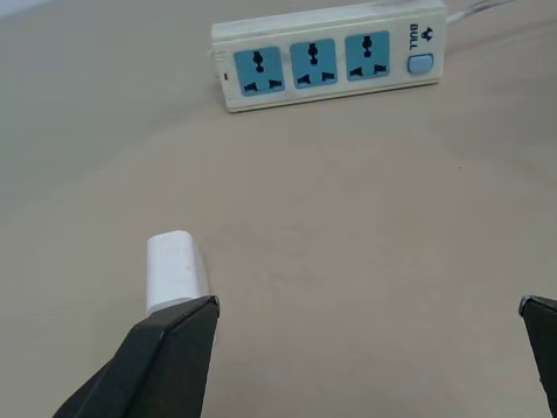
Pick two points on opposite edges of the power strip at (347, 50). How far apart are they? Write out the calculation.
Actual span ≈ 16.8 cm
Endpoints: (215, 69), (444, 37)
Span in the image = √((444 - 215)² + (69 - 37)²) = 231 px
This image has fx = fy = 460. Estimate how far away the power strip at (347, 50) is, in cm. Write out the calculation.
Distance = focal length × actual span / span in the image = 460 × 16.8 / 231 = 33.5 cm
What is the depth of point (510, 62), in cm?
36.4
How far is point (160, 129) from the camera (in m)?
0.345
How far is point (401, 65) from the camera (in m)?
0.344
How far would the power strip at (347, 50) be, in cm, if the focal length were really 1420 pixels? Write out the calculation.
Distance = focal length × actual span / span in the image = 1420 × 16.8 / 231 = 103.3 cm
